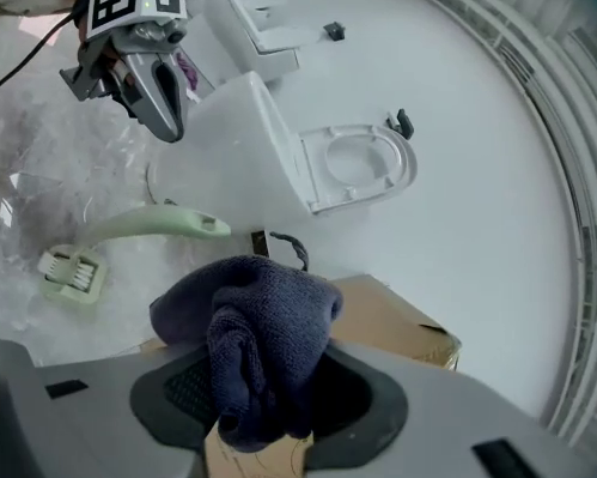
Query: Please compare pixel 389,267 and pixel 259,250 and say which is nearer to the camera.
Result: When pixel 389,267 and pixel 259,250 are compared by distance to the camera, the closer is pixel 389,267.
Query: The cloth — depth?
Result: The cloth lies at roughly 7 centimetres from the camera.
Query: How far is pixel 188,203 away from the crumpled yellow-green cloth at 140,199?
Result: This image doesn't seem to have a crumpled yellow-green cloth in it.
